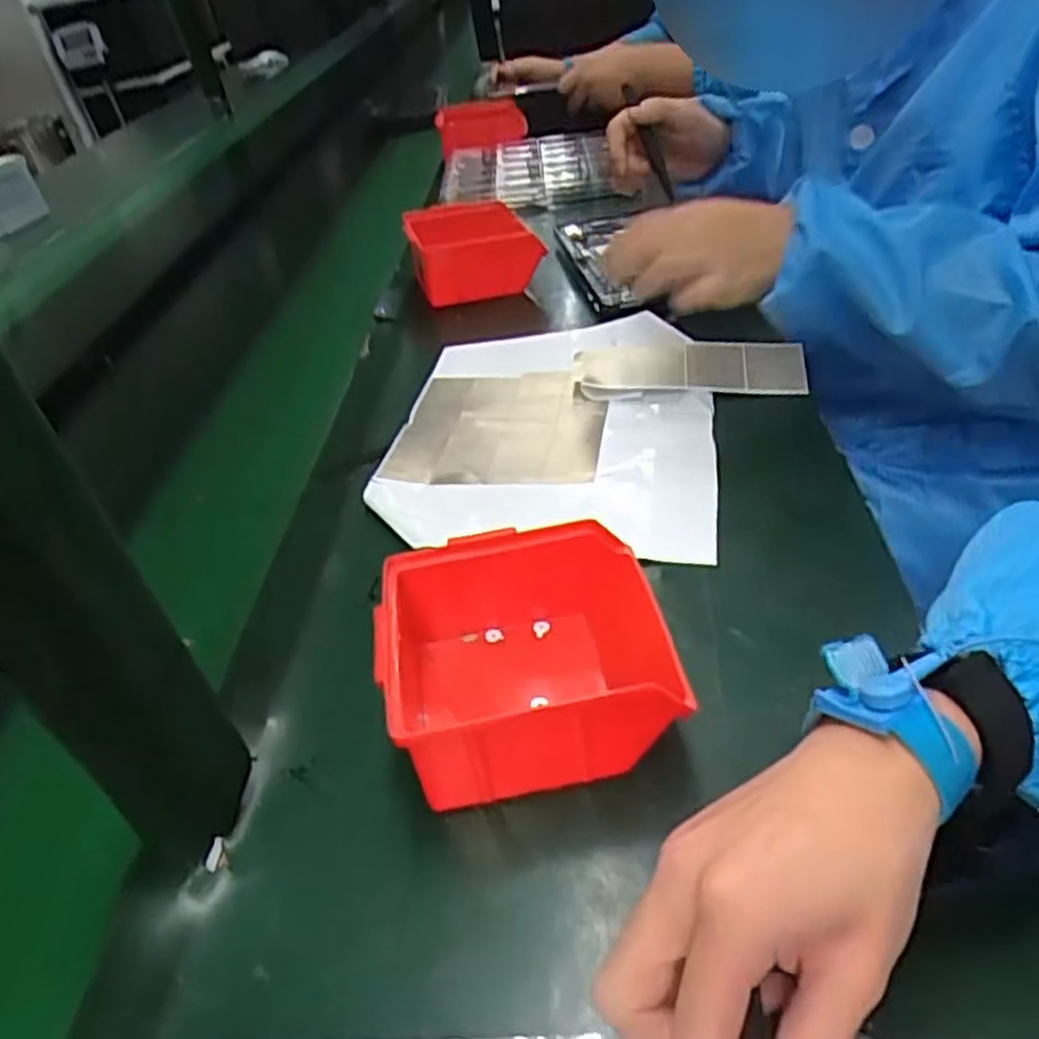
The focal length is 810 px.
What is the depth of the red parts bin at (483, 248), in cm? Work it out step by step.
Edge pixels: (410, 251), (546, 251)
Real size ≈ 14.3 cm
Apparent size = 546 - 410 = 136 px
Depth = focal length × real size / apparent size = 810 × 14.3 / 136 = 85.2 cm
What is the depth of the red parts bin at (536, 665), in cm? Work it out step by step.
Edge pixels: (382, 697), (668, 627)
Real size ≈ 14.5 cm
Apparent size = √((668 - 382)² + (697 - 627)²) = 294 px
Depth = focal length × real size / apparent size = 810 × 14.5 / 294 = 39.9 cm
